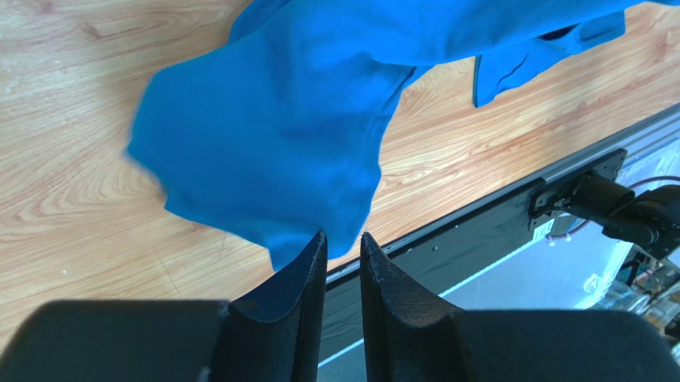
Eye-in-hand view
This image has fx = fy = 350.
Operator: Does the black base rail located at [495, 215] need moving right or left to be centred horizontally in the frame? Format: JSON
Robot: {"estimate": "left"}
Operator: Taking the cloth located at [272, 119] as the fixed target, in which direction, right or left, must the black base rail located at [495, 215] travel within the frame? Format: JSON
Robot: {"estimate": "left"}
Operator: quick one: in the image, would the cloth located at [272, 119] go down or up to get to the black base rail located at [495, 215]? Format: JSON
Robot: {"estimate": "down"}
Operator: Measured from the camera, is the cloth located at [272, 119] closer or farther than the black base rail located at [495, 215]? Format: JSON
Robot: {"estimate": "closer"}
